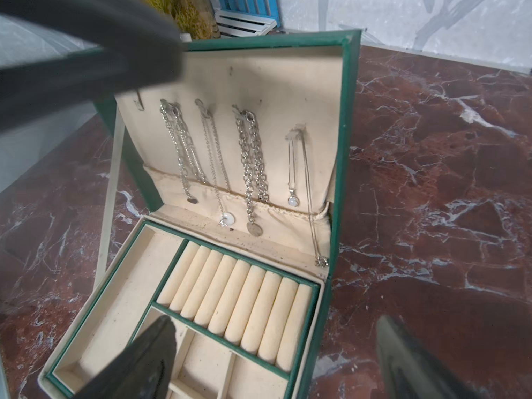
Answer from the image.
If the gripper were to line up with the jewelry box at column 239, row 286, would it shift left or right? Left.
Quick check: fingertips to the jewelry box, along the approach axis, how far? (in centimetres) 9.9 centimeters.
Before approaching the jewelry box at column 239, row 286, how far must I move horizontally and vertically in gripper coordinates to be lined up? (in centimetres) 3.5 centimeters to the left / 8.7 centimeters down.
